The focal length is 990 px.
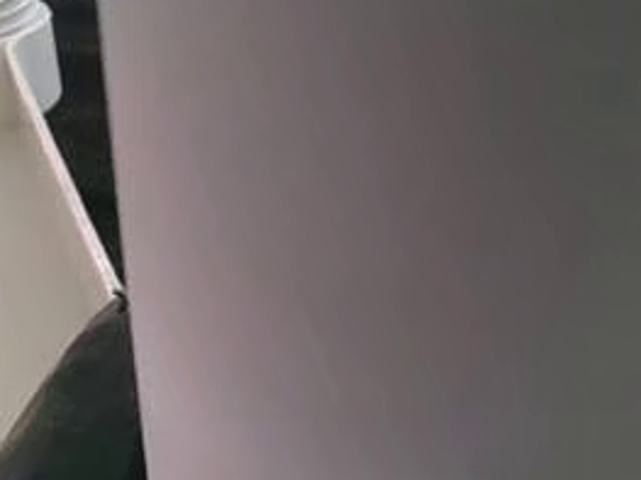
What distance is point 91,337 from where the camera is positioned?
0.242 ft

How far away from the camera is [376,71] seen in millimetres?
50

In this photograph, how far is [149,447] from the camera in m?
0.06

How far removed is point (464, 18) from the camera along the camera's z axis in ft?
0.16

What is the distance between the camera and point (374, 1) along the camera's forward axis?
0.158 ft

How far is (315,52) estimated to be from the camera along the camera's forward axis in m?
0.05

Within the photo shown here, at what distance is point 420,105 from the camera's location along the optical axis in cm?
5.0

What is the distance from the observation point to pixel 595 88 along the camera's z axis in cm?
4.8

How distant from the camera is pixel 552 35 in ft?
0.15
